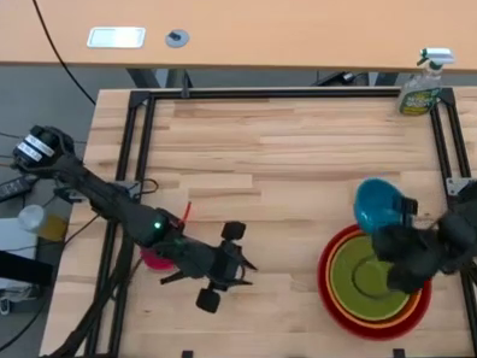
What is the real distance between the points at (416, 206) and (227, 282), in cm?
41.5
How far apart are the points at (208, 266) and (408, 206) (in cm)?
41.4
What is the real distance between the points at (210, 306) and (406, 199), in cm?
44.2
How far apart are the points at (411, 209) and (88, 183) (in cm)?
61.2
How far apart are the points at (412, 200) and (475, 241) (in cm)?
19.6
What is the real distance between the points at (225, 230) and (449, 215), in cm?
45.0
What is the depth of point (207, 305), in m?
0.745
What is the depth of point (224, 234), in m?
0.818
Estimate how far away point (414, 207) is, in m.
0.782
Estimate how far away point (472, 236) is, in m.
0.597
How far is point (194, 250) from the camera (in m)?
0.671
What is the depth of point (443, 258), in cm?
62.6
